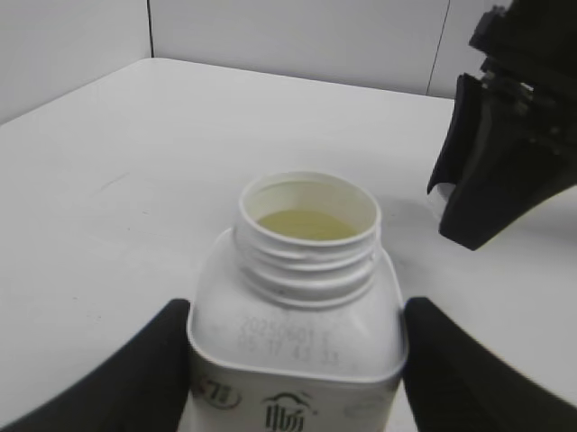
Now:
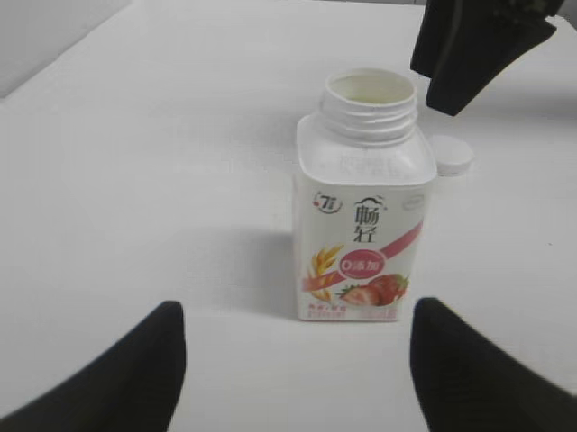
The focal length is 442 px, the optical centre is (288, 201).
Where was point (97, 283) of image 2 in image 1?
out of view
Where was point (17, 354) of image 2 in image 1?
out of view
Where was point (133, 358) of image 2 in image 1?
on the gripper
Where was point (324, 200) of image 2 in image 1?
[212, 387]
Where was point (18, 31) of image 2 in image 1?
out of view
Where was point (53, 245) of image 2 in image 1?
out of view
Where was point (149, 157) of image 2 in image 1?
[68, 245]
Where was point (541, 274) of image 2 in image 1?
out of view
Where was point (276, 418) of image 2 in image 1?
out of view
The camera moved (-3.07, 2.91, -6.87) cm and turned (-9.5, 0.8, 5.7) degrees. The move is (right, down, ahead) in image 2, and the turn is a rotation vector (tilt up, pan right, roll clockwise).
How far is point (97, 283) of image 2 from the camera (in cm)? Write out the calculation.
In image 1: out of view, so can't triangulate
Depth ≈ 25.2 cm
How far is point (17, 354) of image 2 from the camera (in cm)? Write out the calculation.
In image 1: out of view, so can't triangulate
Depth ≈ 22.0 cm
